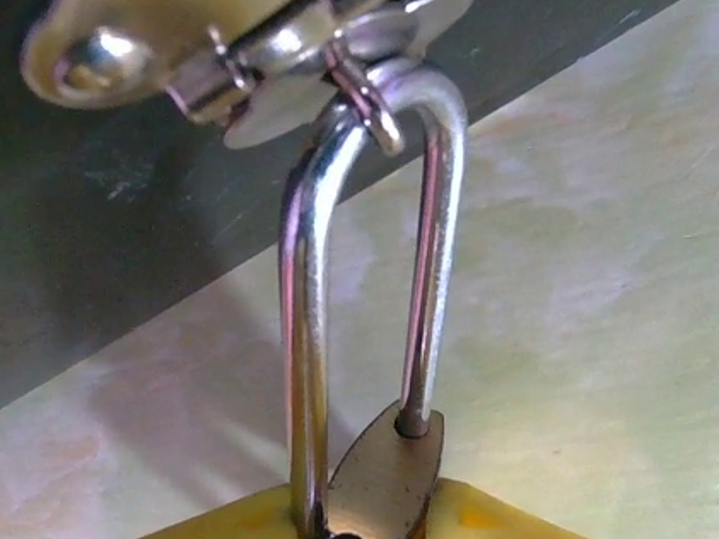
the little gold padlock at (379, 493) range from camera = 0.087 m.
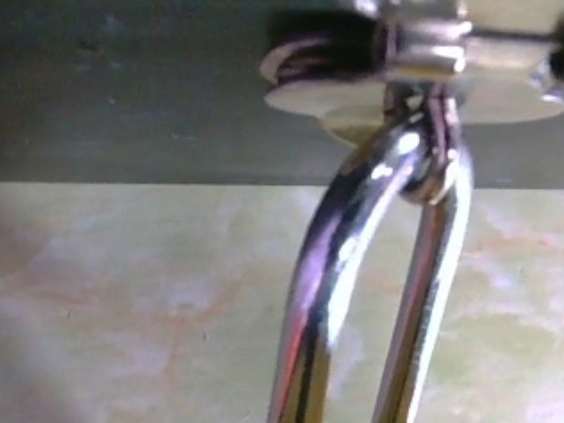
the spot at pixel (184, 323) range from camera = 0.106 m.
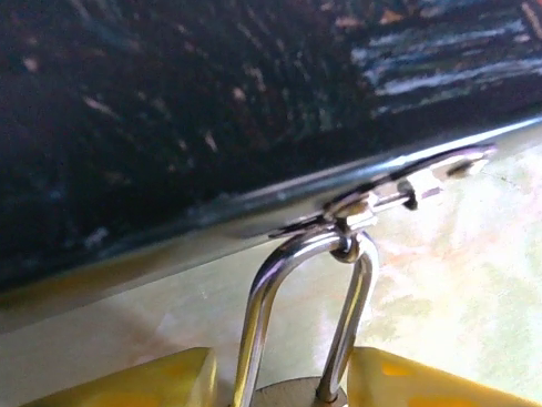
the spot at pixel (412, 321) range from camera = 0.135 m.
